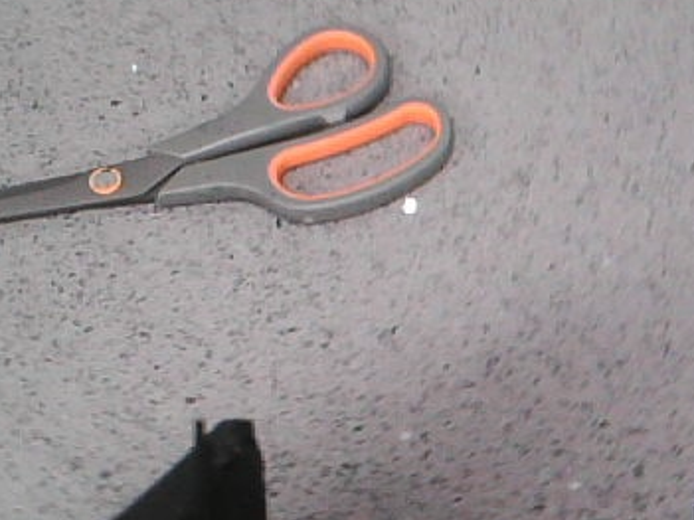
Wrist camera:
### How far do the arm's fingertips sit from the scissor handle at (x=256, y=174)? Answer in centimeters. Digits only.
24.0

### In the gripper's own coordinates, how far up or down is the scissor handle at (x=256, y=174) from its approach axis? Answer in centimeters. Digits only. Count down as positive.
3.3

